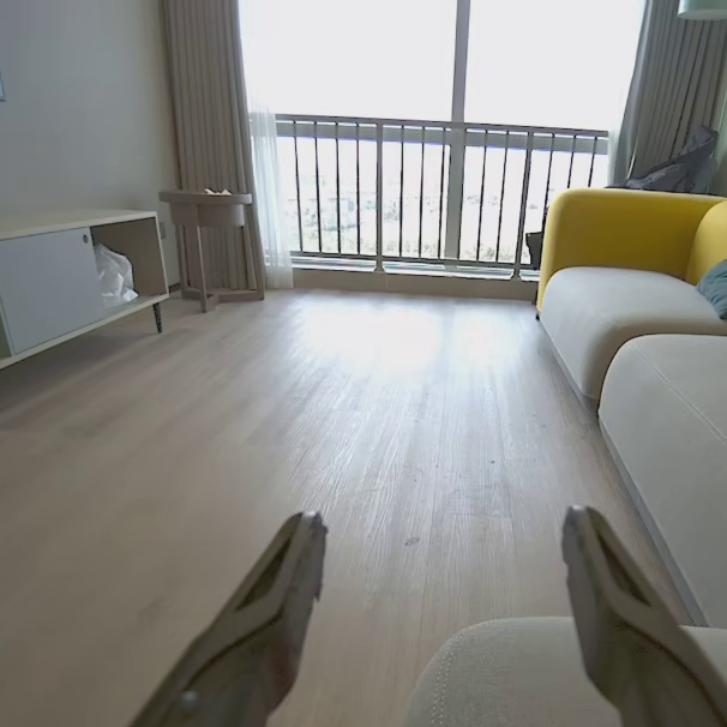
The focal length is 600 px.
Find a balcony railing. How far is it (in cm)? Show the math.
Pixel: (410, 190)
Opposite edges: (435, 264), (443, 122)
Size in pixels = √((443 - 435)² + (264 - 122)²) = 142 px
Physical size ≈ 73.5 cm
Depth = focal length × physical size / size in pixels = 600 × 73.5 / 142 = 310.6 cm
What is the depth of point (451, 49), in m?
2.961
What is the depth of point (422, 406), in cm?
185.3
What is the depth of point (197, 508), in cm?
129.5
